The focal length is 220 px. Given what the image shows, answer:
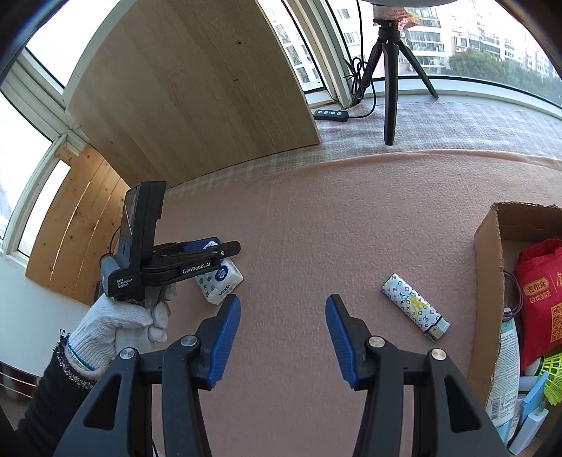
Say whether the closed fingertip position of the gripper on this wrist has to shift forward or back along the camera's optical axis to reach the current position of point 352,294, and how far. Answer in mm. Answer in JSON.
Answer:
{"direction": "forward", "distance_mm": 86}

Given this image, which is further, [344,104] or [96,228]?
[96,228]

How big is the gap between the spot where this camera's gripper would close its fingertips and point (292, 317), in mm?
114

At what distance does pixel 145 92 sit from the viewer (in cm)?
27.3

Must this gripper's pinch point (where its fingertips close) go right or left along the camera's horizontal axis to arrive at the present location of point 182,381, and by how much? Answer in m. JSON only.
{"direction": "left", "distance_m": 0.034}

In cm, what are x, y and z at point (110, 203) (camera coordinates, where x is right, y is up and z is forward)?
(-55.6, 13.2, 53.3)

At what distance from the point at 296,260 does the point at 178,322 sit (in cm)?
21.5

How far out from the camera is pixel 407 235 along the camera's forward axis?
213mm

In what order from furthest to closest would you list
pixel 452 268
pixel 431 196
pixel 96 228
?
pixel 96 228
pixel 431 196
pixel 452 268

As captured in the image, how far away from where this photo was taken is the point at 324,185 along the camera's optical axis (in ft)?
0.950

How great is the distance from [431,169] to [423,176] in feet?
0.062

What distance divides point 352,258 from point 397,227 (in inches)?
2.53

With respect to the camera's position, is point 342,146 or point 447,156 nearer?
point 447,156

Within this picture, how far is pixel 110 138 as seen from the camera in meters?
0.369

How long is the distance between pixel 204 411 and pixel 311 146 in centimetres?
44.2

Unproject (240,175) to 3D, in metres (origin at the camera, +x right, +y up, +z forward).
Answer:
(-0.078, 0.128, 0.385)

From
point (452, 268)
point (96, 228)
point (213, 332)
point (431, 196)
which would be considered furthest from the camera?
point (96, 228)

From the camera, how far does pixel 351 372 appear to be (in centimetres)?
6.7

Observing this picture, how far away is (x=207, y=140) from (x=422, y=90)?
441 mm

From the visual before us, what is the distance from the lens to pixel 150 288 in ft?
0.670

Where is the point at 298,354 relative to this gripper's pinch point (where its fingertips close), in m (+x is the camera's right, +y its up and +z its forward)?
(0.017, -0.082, 0.083)

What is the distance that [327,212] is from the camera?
0.270 m

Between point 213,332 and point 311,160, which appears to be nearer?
point 213,332

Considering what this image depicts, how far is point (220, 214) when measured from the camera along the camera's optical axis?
36.0 centimetres

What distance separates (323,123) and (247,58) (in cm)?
18.8

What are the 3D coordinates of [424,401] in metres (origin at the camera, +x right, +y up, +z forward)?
(0.051, -0.056, 0.049)

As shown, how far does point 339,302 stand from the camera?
0.360ft
